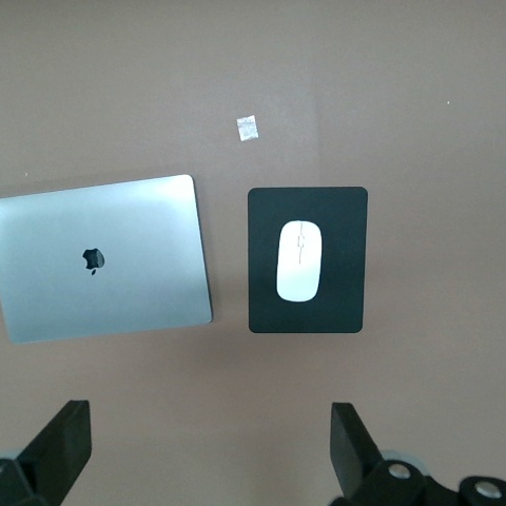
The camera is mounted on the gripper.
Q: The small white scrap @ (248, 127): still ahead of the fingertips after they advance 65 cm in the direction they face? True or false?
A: False.
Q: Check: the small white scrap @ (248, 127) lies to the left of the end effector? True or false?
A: False.
